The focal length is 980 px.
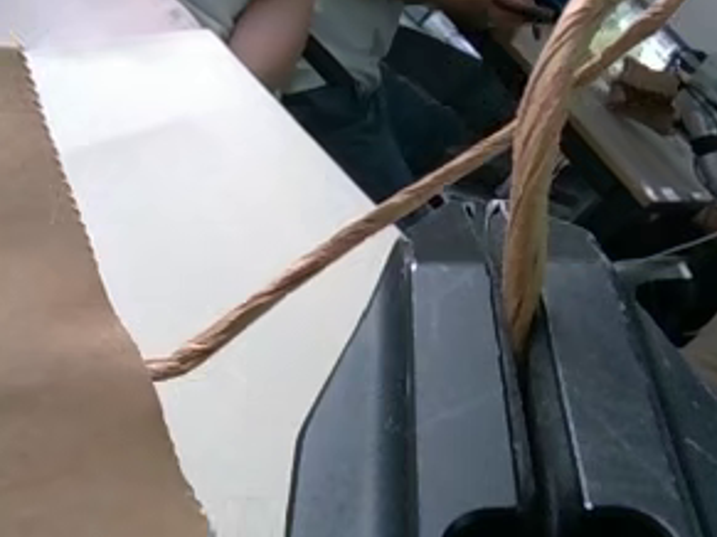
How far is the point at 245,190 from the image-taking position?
53.8 cm

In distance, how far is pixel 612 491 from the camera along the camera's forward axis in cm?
6.2

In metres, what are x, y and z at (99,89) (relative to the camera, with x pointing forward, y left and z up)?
(0.496, 0.132, 0.092)

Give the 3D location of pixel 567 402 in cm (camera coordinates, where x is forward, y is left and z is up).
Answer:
(6.7, -1.4, -0.9)

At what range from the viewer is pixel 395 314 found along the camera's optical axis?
0.074 metres

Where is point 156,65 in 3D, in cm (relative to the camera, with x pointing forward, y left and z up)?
(56.4, 11.7, 11.9)

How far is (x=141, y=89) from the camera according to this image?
0.530m

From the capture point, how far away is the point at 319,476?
0.064 meters

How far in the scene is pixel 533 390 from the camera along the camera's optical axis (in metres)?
0.070

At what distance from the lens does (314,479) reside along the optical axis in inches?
2.53

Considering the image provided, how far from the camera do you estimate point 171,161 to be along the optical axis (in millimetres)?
500

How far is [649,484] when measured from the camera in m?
0.063
